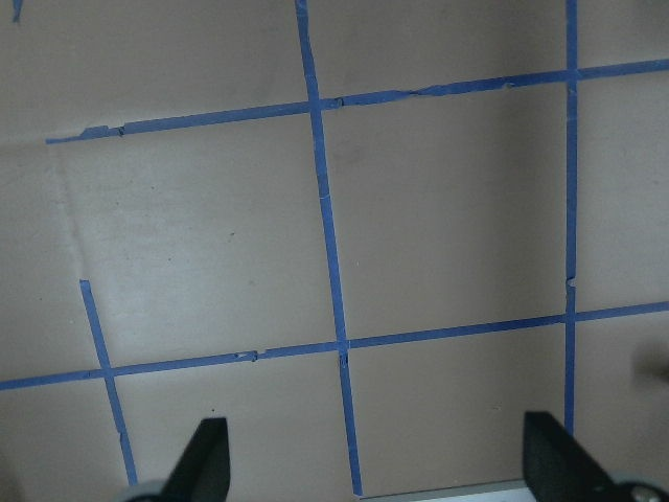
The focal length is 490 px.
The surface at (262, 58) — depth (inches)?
Around 17.2 inches

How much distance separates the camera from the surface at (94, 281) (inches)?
Around 19.1 inches

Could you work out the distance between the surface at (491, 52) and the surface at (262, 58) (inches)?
Around 8.1 inches

